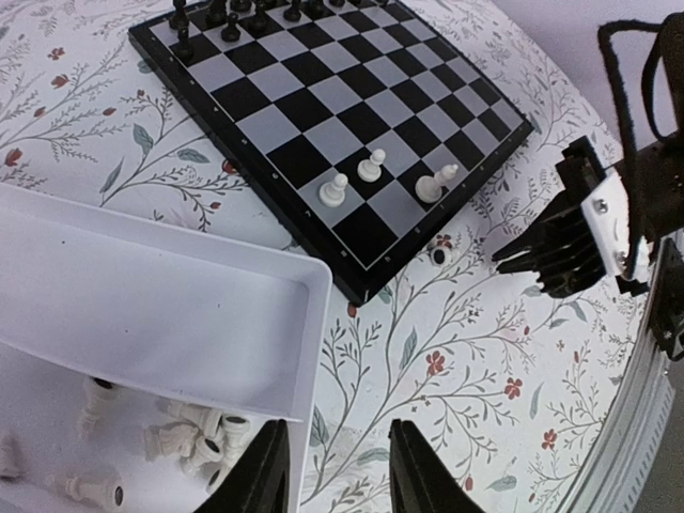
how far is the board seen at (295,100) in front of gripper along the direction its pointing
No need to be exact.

~20 centimeters.

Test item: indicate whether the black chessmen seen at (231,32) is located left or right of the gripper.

Left.

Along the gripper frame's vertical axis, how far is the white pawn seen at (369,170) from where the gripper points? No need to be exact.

Up: 4 centimeters.

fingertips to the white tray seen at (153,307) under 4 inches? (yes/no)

No.

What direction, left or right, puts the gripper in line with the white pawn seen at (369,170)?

Right.

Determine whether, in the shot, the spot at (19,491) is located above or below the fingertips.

Below.

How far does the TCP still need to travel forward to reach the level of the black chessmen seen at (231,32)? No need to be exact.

~23 centimeters.

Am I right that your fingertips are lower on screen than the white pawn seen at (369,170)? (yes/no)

Yes.

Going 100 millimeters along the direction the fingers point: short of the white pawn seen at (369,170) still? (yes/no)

Yes.

